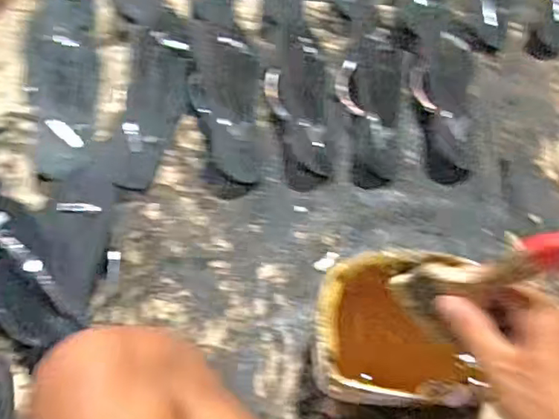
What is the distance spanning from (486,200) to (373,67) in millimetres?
235

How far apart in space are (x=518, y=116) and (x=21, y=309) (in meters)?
0.62

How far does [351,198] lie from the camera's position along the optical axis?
2.261 feet

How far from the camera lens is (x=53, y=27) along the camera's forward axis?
75.3 cm

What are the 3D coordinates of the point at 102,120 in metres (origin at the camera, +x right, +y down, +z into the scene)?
(-0.221, -0.112, 0.749)

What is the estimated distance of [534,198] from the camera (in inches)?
26.61

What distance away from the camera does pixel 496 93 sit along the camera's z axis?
0.72 meters

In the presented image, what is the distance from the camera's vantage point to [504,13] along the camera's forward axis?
0.77m

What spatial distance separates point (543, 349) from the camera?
348 mm

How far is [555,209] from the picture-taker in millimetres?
667

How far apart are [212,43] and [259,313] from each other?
36.1cm

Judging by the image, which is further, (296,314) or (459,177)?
(459,177)

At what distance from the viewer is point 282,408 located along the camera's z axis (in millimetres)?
607

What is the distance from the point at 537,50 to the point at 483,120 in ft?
0.55

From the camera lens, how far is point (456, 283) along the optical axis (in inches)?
15.54

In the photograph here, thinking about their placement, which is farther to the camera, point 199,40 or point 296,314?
point 199,40

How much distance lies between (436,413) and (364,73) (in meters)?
0.44

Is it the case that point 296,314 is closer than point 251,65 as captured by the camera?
Yes

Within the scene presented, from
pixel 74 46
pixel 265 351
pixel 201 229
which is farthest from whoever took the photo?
pixel 74 46

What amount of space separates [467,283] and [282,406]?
0.990ft

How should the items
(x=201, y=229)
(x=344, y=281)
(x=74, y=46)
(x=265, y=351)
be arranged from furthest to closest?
(x=74, y=46)
(x=201, y=229)
(x=265, y=351)
(x=344, y=281)

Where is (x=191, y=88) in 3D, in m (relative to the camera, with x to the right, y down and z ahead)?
(-0.111, -0.156, 0.748)

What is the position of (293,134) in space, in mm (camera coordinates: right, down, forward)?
(20, -93, 709)
